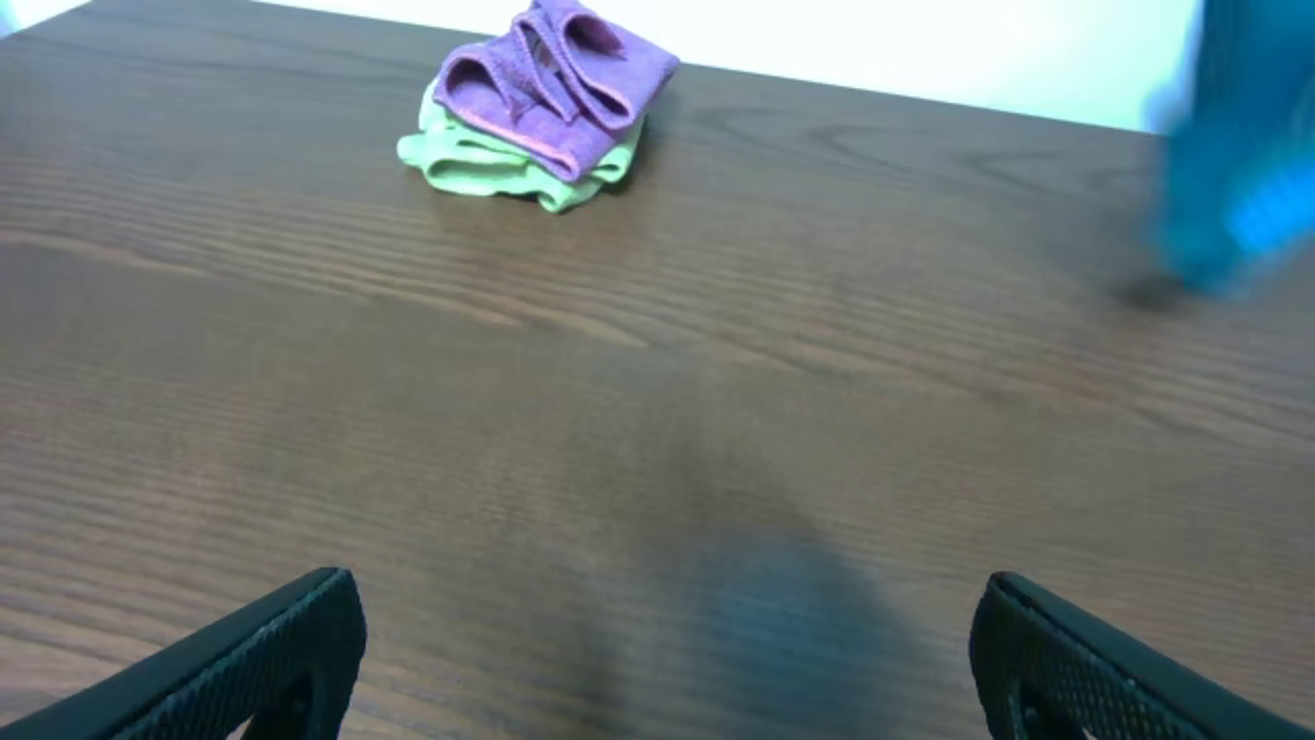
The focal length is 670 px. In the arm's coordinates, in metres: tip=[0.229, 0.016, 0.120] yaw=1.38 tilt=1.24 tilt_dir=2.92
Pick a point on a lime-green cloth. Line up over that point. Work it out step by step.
Lime-green cloth: at (473, 165)
Spot straight below the gripper: below the image
Offset right in the image: about -0.099 m
Offset up in the image: about 0.305 m
Image right, in the arm's axes = (cos(yaw), sin(yaw)) = (cos(1.38), sin(1.38)) = (0.190, 0.982)
Image up, in the arm's axes = (-sin(yaw), cos(yaw)) = (-0.982, 0.190)
Move = offset right * image right + offset up * image up = -0.099 * (0.190, 0.982) + 0.305 * (-0.982, 0.190) = (-0.318, -0.039) m
Target = tip + move = (0.229, 0.016) + (-0.318, -0.039) = (-0.089, -0.023) m
Distance to move = sqrt((-0.318)^2 + (-0.039)^2) = 0.320 m
Lined up to begin with (within 0.02 m)? 0.320 >= 0.02, so no
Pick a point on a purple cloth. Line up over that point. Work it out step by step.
Purple cloth: at (555, 85)
Spot straight below the gripper: below the image
Offset right in the image: about -0.053 m
Offset up in the image: about 0.323 m
Image right, in the arm's axes = (cos(yaw), sin(yaw)) = (cos(1.38), sin(1.38)) = (0.190, 0.982)
Image up, in the arm's axes = (-sin(yaw), cos(yaw)) = (-0.982, 0.190)
Move = offset right * image right + offset up * image up = -0.053 * (0.190, 0.982) + 0.323 * (-0.982, 0.190) = (-0.327, 0.009) m
Target = tip + move = (0.229, 0.016) + (-0.327, 0.009) = (-0.098, 0.025) m
Distance to move = sqrt((-0.327)^2 + 0.009^2) = 0.327 m
Lined up to begin with (within 0.02 m)? 0.327 >= 0.02, so no
